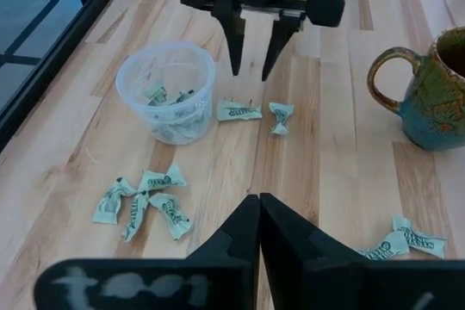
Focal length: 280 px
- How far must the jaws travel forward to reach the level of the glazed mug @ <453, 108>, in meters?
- 0.166 meters
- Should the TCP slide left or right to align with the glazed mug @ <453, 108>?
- right
